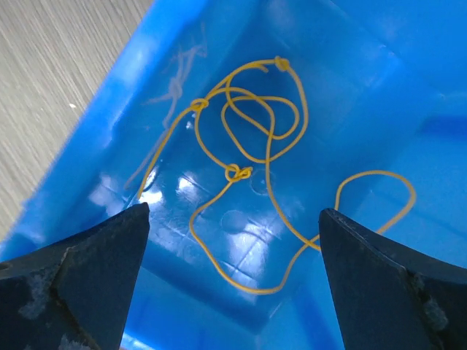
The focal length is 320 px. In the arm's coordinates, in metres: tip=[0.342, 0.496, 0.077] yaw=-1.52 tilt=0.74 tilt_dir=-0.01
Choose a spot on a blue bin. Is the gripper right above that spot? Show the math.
Blue bin: pixel (422, 71)
Where the gripper would land: (228, 189)
Offset right in the image ≈ 0.119 m
Offset up in the image ≈ 0.075 m
Image right, in the arm's axes = (cos(yaw), sin(yaw)) = (cos(-1.52), sin(-1.52)) = (0.051, -0.999)
Image up, in the arm's axes = (-sin(yaw), cos(yaw)) = (0.999, 0.051)
Move = offset right × image right + offset up × image up = 0.119 × (0.051, -0.999) + 0.075 × (0.999, 0.051) = (0.081, -0.115) m
Goal = tip + move = (0.342, 0.496) + (0.081, -0.115) = (0.423, 0.381) m
Length of the move = √(0.081² + (-0.115)²) = 0.141 m
Lined up (within 0.02 m)? 0.141 ≥ 0.02, so no
